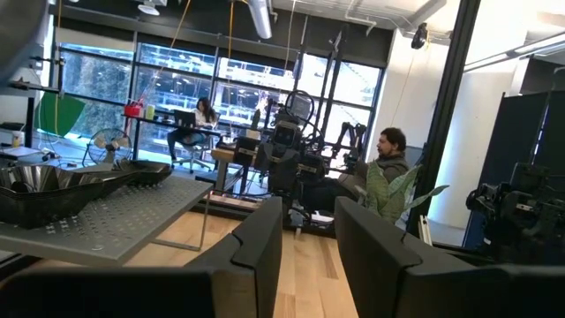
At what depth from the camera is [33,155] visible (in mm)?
3462

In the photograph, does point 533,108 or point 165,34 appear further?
point 165,34

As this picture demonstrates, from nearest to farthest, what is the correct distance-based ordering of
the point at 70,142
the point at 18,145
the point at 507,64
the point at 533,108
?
the point at 533,108
the point at 507,64
the point at 18,145
the point at 70,142

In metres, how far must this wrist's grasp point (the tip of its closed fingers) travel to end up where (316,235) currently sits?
0.68

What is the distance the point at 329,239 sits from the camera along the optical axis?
0.75m

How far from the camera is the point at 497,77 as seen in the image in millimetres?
3279

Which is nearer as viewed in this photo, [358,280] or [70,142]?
[358,280]

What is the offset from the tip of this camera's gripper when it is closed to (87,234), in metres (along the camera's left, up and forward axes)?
(0.199, -0.051, 0.163)

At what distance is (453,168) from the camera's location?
348.3 centimetres

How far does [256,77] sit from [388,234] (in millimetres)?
4152

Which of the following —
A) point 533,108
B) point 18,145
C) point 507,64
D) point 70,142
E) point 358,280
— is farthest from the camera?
point 70,142

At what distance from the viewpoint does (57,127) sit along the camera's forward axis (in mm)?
3922

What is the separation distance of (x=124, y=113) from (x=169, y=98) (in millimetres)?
675

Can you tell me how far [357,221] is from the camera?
8.4 cm

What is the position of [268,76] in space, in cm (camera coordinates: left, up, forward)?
(22.0, 120.0, 401.3)

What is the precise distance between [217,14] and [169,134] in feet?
5.99

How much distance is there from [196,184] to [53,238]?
0.28m

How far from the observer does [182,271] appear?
0.115 feet

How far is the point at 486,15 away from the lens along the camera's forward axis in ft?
10.21

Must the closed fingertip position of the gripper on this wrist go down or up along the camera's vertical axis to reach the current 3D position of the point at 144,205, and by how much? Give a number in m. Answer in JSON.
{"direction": "down", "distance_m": 0.038}

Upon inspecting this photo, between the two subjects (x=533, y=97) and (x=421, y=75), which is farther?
(x=421, y=75)

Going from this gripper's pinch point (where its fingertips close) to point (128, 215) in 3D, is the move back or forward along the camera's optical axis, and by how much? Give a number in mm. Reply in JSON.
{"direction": "forward", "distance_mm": 226}

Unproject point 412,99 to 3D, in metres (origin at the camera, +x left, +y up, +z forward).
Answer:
(-1.686, 0.823, 3.745)

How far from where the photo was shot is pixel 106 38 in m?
4.06

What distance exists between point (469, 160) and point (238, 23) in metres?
3.45

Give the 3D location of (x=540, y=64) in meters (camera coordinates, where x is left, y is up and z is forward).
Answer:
(-2.782, 1.063, 3.073)

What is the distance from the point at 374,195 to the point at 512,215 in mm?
408
